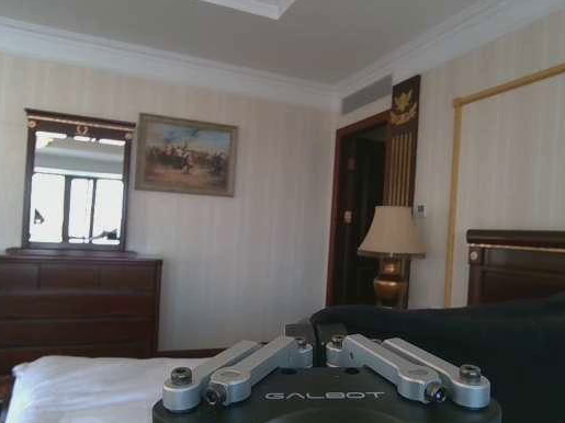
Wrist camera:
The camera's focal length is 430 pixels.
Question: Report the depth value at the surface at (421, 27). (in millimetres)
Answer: From the lens, the surface at (421, 27) is about 2794 millimetres away.

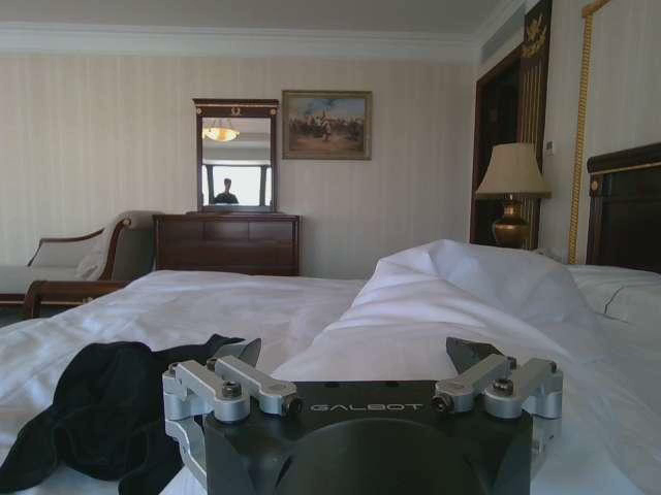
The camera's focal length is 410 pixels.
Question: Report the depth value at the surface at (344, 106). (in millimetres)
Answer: From the lens, the surface at (344, 106) is about 3564 millimetres away.

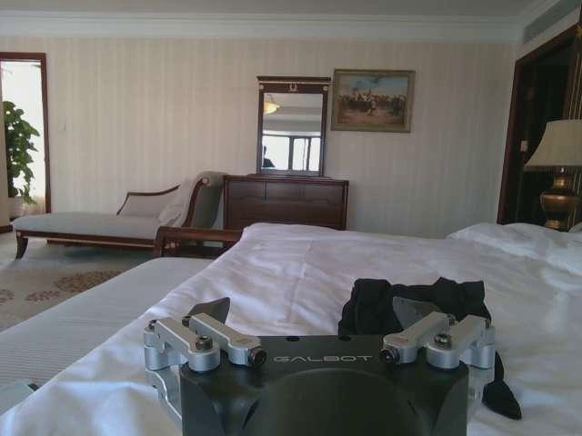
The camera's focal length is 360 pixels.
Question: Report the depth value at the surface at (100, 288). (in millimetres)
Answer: From the lens, the surface at (100, 288) is about 1290 millimetres away.

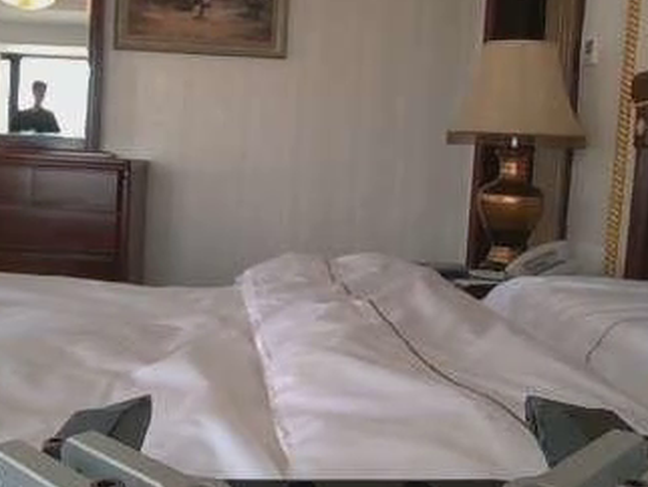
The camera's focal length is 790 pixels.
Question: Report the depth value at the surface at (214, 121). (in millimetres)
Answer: From the lens, the surface at (214, 121) is about 3635 millimetres away.

